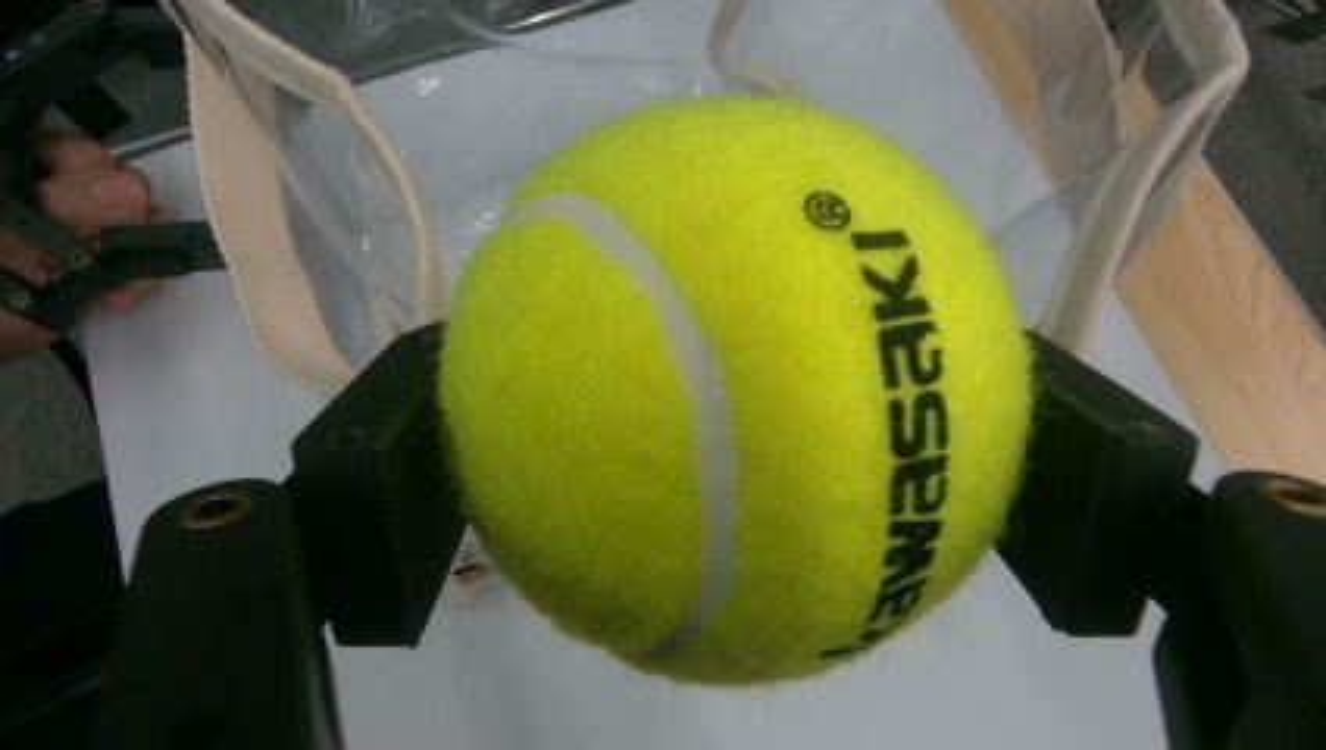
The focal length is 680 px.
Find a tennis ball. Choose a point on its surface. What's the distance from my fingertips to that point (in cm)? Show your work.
Where the fingertips would meet: at (715, 426), depth ≈ 11.2 cm
Tennis ball: at (736, 389), depth ≈ 6.0 cm
Ahead = object depth − fingertip depth = 6.0 − 11.2 = -5.2 cm
Right of the fingertips ≈ -0.2 cm
Down from the fingertips ≈ -0.7 cm
Distance = √(ahead² + right² + down²) = √((-5.2)² + (-0.2)² + (-0.7)²) = 5.3 cm
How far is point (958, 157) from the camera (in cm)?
35.5
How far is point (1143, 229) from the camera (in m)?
0.175
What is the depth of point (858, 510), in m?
0.061
